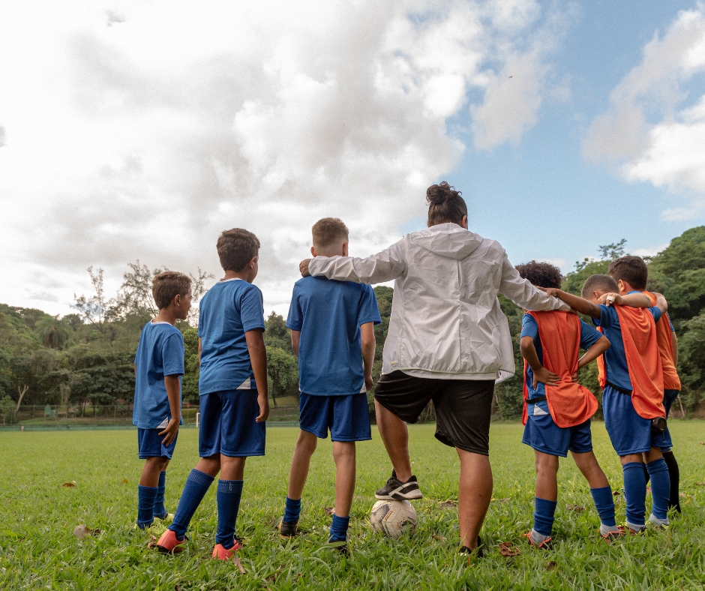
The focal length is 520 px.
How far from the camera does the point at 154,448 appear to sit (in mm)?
3770

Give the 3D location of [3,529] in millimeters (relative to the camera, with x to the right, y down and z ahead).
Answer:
(-2548, 1710, 3777)

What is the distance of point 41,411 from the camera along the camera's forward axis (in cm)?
4806

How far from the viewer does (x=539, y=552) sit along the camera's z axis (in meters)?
3.10

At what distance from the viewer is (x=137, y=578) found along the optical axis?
2678 millimetres

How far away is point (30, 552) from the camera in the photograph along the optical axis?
3215 mm

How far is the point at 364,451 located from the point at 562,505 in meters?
9.21

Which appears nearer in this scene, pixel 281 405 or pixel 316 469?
pixel 316 469

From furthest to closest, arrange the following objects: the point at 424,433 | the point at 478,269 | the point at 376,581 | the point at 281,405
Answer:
the point at 281,405 > the point at 424,433 > the point at 478,269 > the point at 376,581

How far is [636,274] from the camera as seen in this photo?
4.07 m

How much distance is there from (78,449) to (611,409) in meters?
13.9

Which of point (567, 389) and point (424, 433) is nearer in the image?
point (567, 389)

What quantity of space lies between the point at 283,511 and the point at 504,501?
2.04 m

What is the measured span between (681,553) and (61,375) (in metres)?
56.3

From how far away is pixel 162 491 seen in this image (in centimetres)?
414

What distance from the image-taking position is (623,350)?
12.5ft

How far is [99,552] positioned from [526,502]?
3.40 meters

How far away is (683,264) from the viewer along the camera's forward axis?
47219mm

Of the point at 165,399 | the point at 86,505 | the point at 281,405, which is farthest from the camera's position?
the point at 281,405

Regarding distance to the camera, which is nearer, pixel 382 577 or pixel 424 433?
pixel 382 577

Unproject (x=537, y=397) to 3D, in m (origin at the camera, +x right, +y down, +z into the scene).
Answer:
(1.23, 0.68, 3.46)

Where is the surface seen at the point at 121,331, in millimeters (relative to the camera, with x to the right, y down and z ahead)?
(-24464, 3779, 54906)

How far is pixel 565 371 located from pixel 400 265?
1.36 m
